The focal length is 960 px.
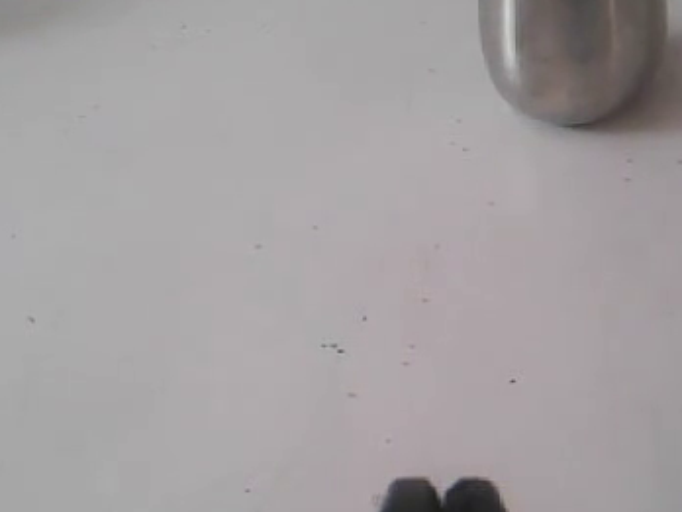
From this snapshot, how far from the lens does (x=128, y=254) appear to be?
0.443m

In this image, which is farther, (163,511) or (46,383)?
(46,383)

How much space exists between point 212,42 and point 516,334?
12.75 inches

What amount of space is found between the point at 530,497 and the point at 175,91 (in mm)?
346

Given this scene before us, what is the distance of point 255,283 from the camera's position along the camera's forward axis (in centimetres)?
40.8

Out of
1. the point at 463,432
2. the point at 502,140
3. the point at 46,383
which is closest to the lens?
the point at 463,432

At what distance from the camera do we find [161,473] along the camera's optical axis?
13.14 inches

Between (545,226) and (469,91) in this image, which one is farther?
(469,91)

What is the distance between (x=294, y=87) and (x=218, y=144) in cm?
6.0

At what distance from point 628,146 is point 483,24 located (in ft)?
0.313

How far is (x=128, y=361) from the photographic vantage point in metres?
0.384

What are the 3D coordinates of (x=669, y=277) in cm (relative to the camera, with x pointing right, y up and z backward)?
(12.5, -0.8, -36.0)

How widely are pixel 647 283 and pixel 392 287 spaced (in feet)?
0.328

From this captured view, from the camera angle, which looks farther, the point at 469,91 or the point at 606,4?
the point at 469,91

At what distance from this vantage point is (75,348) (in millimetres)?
397

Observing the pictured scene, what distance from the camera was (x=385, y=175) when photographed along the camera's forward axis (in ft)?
1.486

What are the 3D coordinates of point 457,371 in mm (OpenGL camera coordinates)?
(42, -42, -344)

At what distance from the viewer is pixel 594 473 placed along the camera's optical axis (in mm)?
295

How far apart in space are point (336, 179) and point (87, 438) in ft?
0.556

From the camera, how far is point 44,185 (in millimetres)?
503

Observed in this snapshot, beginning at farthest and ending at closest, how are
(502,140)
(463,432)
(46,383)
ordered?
(502,140) > (46,383) > (463,432)

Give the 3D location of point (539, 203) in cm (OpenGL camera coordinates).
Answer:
(8.6, 2.3, -41.4)

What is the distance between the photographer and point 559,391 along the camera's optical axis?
326 millimetres
